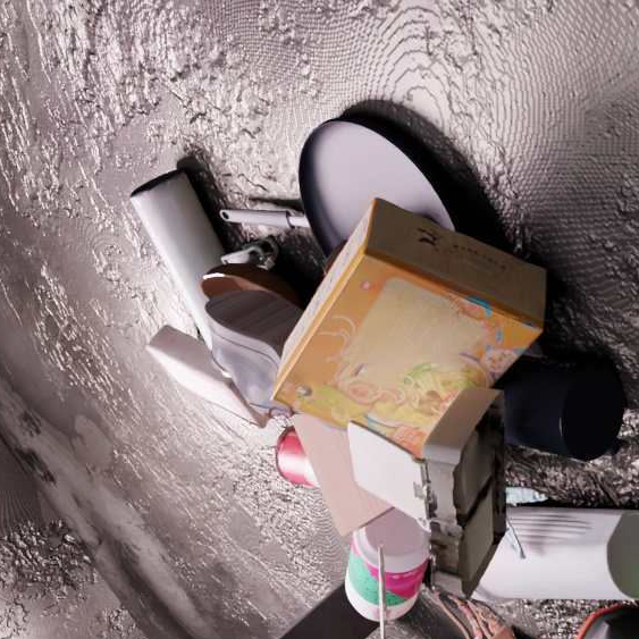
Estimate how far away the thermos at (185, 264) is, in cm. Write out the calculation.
Edge pixels: (133, 191), (210, 342)
True size across the view ~ 18.8 cm
Size in the image = sqrt((210 - 133)**2 + (342 - 191)**2) = 169 px
Focal length ~ 1040 px
Distance from the camera = focal length * true size / size in the image = 1040 * 18.8 / 169 = 115.7 cm
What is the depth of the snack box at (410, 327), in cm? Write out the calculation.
Edge pixels: (326, 270), (521, 355)
True size across the view ~ 16.6 cm
Size in the image = sqrt((521 - 326)**2 + (355 - 270)**2) = 213 px
Distance from the camera = focal length * true size / size in the image = 1040 * 16.6 / 213 = 81.1 cm
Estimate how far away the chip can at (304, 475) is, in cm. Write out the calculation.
Edge pixels: (274, 450), (426, 492)
True size across the view ~ 17.1 cm
Size in the image = sqrt((426 - 274)**2 + (492 - 450)**2) = 158 px
Distance from the camera = focal length * true size / size in the image = 1040 * 17.1 / 158 = 112.6 cm
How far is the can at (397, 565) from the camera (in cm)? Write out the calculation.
Edge pixels: (392, 509), (392, 621)
True size across the view ~ 12.9 cm
Size in the image = 621 - 509 = 112 px
Distance from the camera = focal length * true size / size in the image = 1040 * 12.9 / 112 = 119.8 cm
